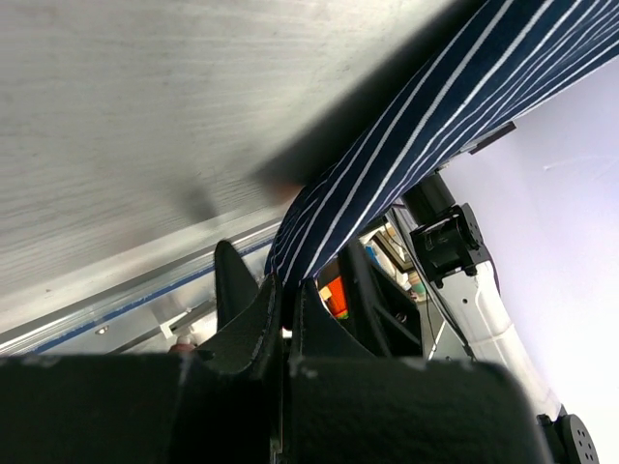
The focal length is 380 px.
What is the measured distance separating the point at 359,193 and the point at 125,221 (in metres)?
0.072

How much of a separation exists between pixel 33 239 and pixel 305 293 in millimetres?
72

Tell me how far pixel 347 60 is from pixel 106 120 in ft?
0.175

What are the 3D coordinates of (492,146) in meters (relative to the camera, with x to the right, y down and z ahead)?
(0.362, -0.176, 0.739)

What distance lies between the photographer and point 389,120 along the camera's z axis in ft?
0.386

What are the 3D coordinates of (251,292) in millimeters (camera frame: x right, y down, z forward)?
(-30, 30, 208)

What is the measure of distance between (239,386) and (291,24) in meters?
0.056

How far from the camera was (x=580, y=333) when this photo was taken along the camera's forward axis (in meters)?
0.725

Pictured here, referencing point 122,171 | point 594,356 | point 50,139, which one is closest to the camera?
point 50,139

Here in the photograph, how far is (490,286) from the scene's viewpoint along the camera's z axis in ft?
1.561

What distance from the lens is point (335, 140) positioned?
5.77 inches

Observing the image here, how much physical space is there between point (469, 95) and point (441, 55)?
14 mm

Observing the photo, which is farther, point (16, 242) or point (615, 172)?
point (615, 172)

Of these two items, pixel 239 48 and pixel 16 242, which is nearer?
pixel 239 48

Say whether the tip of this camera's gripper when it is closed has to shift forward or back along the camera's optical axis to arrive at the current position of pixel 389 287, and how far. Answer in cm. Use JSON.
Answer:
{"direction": "forward", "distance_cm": 5.9}

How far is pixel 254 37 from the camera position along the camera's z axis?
0.061 metres

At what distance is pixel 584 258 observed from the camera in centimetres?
68.0

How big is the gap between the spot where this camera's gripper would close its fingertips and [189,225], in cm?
4.7

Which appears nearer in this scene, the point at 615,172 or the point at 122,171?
the point at 122,171

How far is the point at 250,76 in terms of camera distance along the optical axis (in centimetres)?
7.1

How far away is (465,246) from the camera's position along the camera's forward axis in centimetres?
46.9

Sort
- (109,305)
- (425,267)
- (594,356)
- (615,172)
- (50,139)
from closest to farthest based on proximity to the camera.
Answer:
(50,139)
(109,305)
(425,267)
(615,172)
(594,356)

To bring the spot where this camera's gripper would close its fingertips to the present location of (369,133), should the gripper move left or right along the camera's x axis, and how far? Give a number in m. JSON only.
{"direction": "right", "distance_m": 0.025}

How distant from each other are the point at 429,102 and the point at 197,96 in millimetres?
70

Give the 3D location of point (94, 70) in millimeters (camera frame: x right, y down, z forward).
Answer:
(-28, -22, 49)

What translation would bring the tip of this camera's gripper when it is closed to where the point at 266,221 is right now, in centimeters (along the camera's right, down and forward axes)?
(-2.1, -2.7, 9.6)

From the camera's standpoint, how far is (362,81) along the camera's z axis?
0.103 metres
